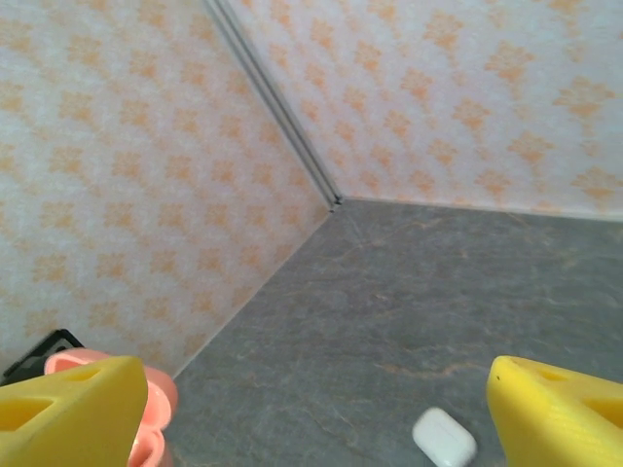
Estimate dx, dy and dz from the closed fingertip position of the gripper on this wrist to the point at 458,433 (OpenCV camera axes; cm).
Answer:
(13.9, 16.3, 27.5)

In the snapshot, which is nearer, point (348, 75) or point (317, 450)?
point (317, 450)

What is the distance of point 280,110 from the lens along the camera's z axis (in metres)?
0.85

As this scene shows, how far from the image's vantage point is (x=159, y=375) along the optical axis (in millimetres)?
153

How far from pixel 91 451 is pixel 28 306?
28.54 inches

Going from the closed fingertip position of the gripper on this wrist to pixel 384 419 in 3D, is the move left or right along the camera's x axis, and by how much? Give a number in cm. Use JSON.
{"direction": "right", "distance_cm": 7.9}

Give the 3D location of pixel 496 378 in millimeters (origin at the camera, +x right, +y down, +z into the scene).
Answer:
(43, 35, 89)

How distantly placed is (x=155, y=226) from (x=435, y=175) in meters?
0.54

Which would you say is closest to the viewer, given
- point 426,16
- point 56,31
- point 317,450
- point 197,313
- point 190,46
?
point 317,450

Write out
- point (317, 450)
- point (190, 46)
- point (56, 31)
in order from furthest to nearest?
1. point (190, 46)
2. point (56, 31)
3. point (317, 450)

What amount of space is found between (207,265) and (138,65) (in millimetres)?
409

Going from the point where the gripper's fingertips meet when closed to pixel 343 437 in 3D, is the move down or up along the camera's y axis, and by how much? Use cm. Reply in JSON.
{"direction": "down", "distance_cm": 21.1}

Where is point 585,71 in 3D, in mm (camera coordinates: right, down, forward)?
(300, -177, 419)

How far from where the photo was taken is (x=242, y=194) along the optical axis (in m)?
0.85

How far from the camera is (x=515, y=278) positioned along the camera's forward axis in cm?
49.4

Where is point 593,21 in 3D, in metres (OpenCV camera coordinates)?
(0.284, -0.213, 0.386)

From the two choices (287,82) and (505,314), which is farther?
(287,82)

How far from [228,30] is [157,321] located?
608 millimetres

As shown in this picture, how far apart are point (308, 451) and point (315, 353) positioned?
144mm

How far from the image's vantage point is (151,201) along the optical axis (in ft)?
2.42

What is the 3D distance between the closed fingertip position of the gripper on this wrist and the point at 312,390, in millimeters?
471

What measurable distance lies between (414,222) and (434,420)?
0.38m

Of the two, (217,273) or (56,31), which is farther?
(217,273)

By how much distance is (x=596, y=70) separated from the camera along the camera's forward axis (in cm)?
41.2

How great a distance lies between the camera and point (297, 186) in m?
0.93

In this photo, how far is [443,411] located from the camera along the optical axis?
0.40 meters

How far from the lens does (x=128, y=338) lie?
0.74m
